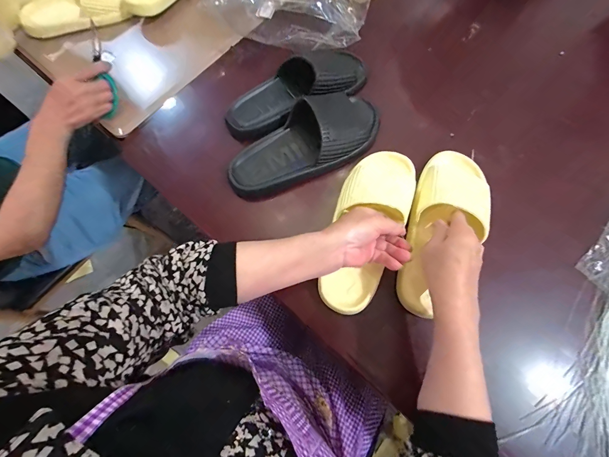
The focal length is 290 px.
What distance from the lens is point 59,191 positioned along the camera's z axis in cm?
54.3

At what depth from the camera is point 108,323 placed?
0.823ft

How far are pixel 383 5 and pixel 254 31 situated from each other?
28.4cm

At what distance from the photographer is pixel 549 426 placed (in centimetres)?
36.8

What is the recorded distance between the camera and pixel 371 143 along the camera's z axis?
49.8 cm

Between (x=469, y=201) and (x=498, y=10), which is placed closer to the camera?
(x=469, y=201)

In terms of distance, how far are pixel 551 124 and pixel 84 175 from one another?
111.2cm

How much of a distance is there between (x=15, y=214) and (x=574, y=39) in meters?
1.101

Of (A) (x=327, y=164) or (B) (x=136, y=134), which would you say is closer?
(A) (x=327, y=164)

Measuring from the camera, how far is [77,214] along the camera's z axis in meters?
0.806

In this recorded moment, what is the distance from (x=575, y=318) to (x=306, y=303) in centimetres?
43.5

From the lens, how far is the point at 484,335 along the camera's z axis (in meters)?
0.488

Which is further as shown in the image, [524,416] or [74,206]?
[74,206]

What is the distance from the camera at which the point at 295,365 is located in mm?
541

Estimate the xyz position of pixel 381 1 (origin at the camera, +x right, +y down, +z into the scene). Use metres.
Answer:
(0.168, -0.494, 0.626)

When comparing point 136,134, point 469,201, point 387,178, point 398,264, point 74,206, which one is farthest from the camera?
point 74,206

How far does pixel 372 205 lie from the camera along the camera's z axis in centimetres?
40.0

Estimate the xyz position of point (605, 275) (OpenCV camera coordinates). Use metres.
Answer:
(0.440, 0.069, 0.420)

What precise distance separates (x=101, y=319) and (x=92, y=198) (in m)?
0.722

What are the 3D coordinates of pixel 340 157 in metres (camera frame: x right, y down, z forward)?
(0.059, -0.119, 0.481)

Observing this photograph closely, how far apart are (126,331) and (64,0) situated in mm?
768

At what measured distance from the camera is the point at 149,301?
296mm

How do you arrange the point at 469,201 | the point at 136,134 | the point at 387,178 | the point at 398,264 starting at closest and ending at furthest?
1. the point at 398,264
2. the point at 469,201
3. the point at 387,178
4. the point at 136,134
